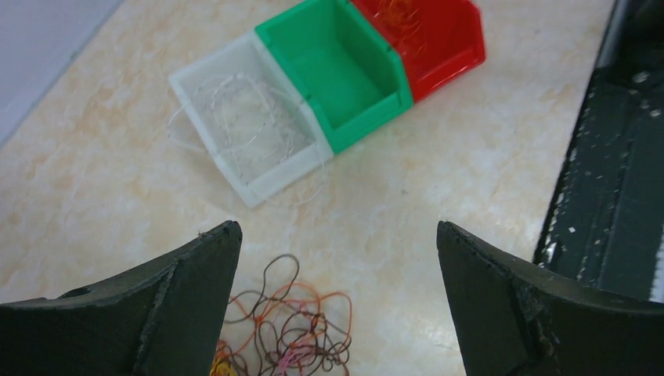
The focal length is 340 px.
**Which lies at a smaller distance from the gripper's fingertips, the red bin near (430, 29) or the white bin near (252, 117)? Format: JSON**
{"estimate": "white bin"}

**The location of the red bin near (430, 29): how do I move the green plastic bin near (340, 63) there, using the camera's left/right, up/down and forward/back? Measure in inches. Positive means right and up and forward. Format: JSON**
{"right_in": 5.0, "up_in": 1.8, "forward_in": -0.3}

